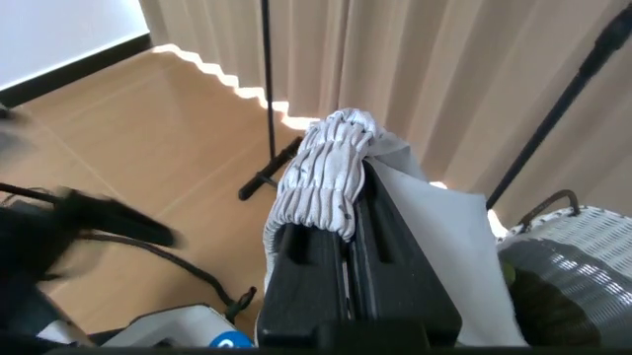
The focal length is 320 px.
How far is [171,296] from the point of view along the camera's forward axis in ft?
3.254

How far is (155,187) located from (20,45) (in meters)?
1.057

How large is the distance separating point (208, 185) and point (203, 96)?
0.569m

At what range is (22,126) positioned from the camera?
4.848 ft

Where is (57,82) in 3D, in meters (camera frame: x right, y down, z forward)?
(-1.356, -0.514, 1.664)

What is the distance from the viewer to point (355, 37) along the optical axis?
1.009 meters

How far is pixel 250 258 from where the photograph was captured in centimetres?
105.8

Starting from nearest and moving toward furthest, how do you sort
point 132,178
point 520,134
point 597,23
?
point 597,23 → point 520,134 → point 132,178

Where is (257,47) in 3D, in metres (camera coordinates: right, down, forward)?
(-0.234, -0.529, 1.283)

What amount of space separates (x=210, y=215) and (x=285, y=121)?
545mm

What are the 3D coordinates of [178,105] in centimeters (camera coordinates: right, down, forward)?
(-66.6, -36.3, 155.0)

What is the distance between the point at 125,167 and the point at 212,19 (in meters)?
0.702

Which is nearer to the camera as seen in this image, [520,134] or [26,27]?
[520,134]

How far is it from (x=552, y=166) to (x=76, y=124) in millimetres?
1904

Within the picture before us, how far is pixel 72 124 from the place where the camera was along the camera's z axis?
1.478 meters

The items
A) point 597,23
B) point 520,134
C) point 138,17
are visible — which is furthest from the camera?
point 138,17

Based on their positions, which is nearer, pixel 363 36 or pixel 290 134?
pixel 363 36

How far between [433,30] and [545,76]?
1.006ft

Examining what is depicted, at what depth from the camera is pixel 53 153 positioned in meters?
1.365

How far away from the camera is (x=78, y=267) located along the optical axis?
41.39 inches

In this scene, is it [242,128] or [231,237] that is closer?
[231,237]

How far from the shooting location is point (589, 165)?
89.1 centimetres

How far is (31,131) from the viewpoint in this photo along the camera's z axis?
1.450 metres
